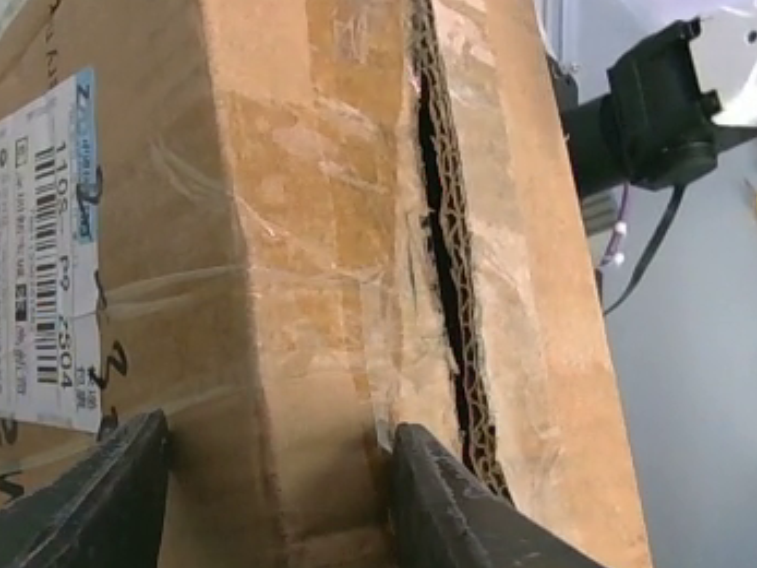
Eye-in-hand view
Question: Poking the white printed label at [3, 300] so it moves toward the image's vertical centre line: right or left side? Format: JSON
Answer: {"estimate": "left"}

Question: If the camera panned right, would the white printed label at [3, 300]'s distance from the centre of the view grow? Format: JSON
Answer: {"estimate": "yes"}

